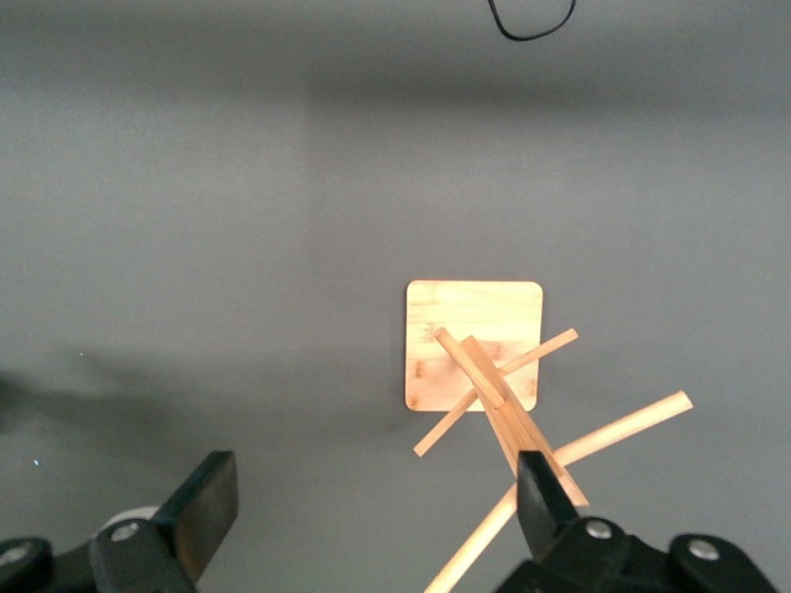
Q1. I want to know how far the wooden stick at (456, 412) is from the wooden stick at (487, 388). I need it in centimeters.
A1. I get 10.0 cm.

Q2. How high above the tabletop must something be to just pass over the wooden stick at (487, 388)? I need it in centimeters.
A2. Its top is 25.7 cm up.

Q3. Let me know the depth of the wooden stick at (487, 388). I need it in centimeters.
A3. Approximately 35.3 cm.

